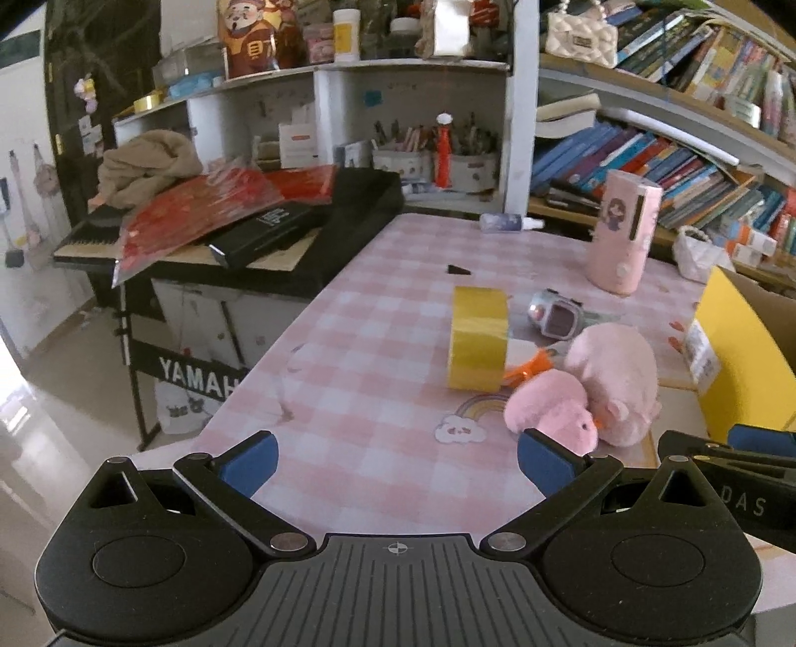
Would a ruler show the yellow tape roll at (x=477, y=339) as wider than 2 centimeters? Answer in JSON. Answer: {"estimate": true}
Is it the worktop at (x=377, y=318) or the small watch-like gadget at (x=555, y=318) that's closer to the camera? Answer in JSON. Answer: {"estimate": "small watch-like gadget"}
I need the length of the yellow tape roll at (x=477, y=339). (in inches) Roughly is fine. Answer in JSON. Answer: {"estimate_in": 3}
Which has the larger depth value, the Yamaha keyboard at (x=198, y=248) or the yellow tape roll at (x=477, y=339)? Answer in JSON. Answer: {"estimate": "Yamaha keyboard"}
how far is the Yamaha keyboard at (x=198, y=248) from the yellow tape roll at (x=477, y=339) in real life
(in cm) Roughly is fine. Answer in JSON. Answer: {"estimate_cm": 50}
